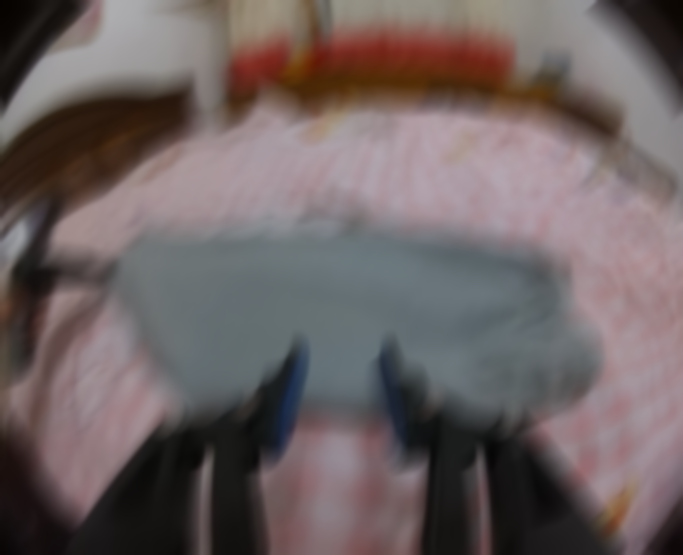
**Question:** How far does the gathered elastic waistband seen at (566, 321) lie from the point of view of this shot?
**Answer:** Roughly 6.0 inches.

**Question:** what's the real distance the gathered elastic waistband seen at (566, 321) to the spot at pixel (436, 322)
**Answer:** Roughly 4.6 inches.

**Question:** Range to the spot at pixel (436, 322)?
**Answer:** Roughly 7.4 inches.

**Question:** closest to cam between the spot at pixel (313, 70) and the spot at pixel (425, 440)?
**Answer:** The spot at pixel (425, 440).

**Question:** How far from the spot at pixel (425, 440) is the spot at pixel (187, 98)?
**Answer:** Roughly 83.1 inches.

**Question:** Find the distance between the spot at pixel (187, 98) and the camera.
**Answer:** Roughly 48.7 inches.

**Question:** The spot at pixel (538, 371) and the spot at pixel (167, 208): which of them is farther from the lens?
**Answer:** The spot at pixel (167, 208).

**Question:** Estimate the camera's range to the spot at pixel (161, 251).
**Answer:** Roughly 12.5 inches.

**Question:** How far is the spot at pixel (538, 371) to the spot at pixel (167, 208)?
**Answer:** Roughly 23.4 inches.

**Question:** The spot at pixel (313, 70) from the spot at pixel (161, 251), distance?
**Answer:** Roughly 89.3 inches.

